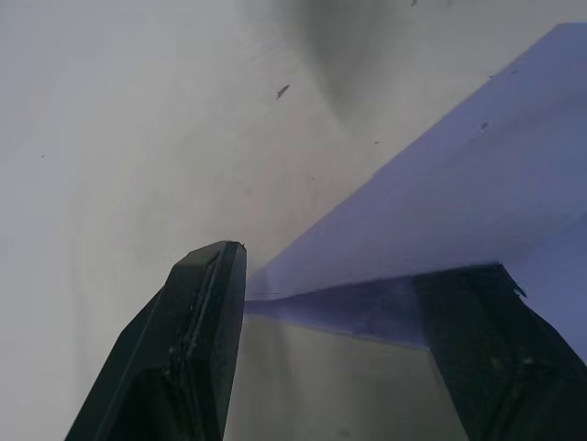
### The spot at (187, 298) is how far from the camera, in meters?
0.066

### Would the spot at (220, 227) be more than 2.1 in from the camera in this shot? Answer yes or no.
yes

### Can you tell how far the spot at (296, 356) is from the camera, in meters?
0.100

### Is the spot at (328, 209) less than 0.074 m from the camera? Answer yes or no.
no

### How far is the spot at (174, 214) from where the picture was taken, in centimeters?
13.7

